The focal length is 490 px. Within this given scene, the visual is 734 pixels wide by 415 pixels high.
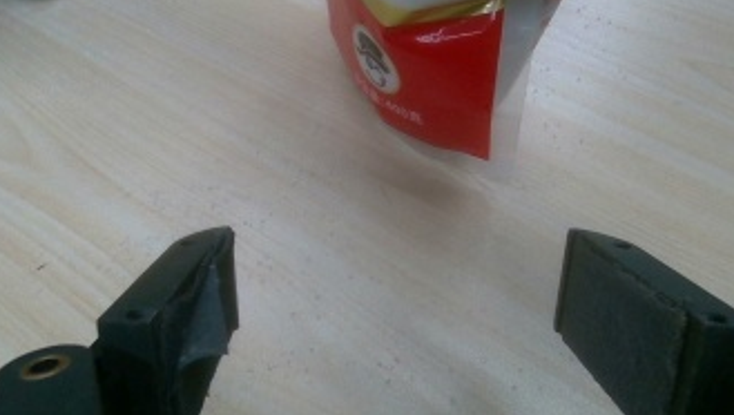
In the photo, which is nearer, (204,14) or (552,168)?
(552,168)

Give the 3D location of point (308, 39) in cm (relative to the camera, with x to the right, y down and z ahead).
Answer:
(-2.5, -7.2, 21.0)

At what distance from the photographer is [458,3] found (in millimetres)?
119

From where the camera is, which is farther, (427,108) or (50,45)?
(50,45)

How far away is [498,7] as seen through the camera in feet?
0.388

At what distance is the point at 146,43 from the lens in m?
0.208

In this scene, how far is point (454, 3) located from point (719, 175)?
0.394 feet

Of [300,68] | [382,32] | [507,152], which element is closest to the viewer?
[382,32]

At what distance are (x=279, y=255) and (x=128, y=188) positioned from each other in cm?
6.1

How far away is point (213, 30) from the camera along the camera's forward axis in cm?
21.3

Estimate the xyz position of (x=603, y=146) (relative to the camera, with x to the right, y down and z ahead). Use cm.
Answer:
(8.5, -2.2, 17.8)

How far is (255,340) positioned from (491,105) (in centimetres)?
9.3

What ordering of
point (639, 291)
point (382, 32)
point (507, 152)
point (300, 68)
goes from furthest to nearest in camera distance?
point (300, 68) > point (507, 152) > point (382, 32) > point (639, 291)

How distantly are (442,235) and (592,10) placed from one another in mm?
142

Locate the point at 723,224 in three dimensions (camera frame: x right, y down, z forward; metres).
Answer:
(0.116, 0.006, 0.160)

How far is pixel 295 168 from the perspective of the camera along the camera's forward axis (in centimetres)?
17.1

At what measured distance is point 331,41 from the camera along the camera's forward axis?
209mm

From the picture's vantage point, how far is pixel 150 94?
0.624 feet

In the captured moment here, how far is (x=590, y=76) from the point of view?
19.8 cm

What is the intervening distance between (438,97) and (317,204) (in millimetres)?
53

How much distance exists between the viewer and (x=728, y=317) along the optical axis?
6.6 cm

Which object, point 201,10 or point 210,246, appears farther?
point 201,10

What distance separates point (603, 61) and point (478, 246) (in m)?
0.107
